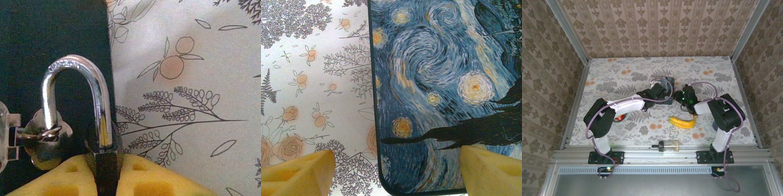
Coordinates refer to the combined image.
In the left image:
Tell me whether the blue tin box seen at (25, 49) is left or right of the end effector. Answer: Left.
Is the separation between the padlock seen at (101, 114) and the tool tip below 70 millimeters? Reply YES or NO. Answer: YES.
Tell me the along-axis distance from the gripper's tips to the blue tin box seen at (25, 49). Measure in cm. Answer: Around 1.9 centimeters.
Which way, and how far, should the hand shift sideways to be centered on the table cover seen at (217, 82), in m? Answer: Right: 0.043 meters.
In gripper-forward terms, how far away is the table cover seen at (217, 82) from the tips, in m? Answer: Around 0.017 meters.
